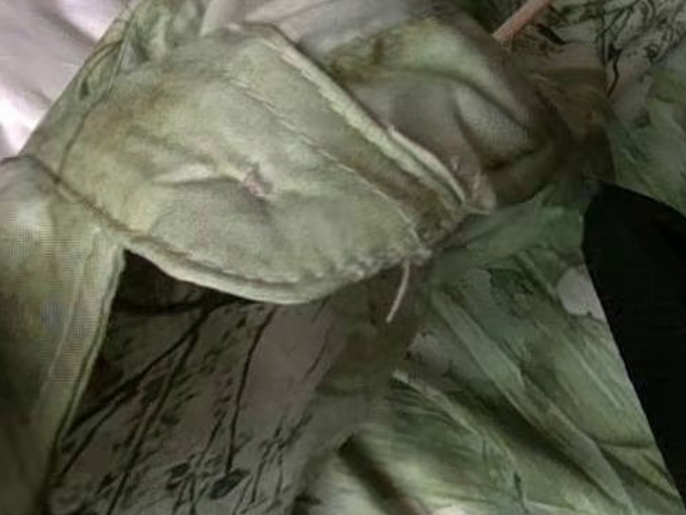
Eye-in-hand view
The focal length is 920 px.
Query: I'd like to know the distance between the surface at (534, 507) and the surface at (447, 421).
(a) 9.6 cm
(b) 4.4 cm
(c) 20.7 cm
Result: (b)
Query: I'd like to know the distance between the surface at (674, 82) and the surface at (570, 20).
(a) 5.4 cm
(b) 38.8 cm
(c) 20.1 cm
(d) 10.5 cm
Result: (a)
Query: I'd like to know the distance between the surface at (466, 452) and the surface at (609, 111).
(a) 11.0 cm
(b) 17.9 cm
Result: (b)
